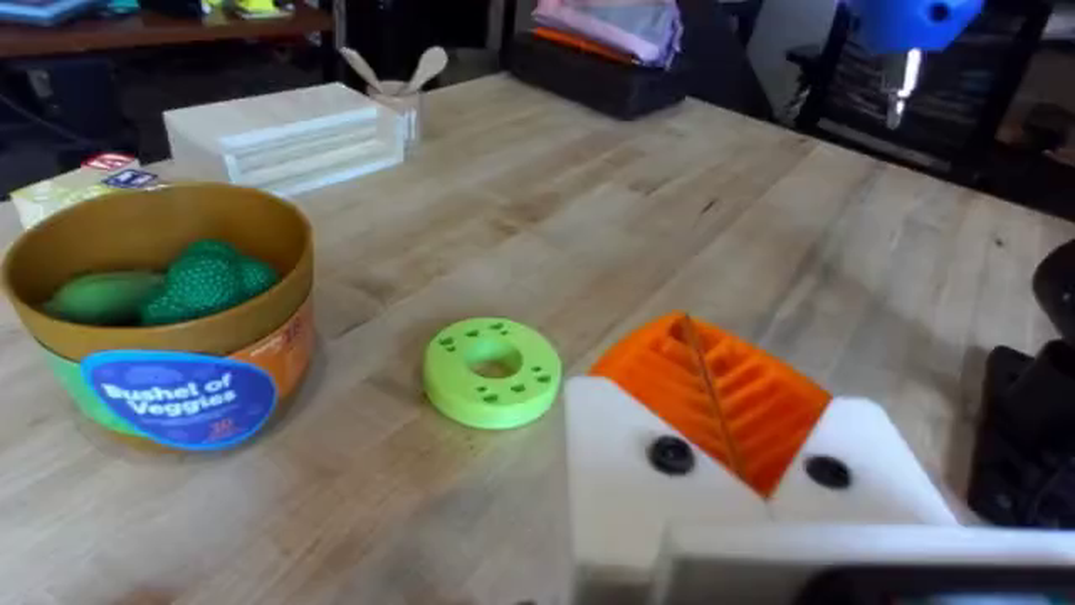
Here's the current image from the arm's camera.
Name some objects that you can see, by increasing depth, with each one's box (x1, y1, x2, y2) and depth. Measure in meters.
brown toy bucket: [2, 185, 312, 449]; 0.279 m
green toy vegetable: [141, 240, 279, 324]; 0.289 m
green toy vegetable: [44, 271, 165, 326]; 0.306 m
green ring: [423, 318, 561, 429]; 0.402 m
yellow card box: [12, 153, 161, 229]; 0.498 m
white box: [165, 82, 405, 197]; 0.559 m
wooden spoon: [339, 47, 385, 94]; 0.625 m
wooden spoon: [400, 47, 448, 96]; 0.645 m
clear cup: [368, 81, 422, 155]; 0.655 m
black office chair: [796, 0, 1051, 183]; 1.549 m

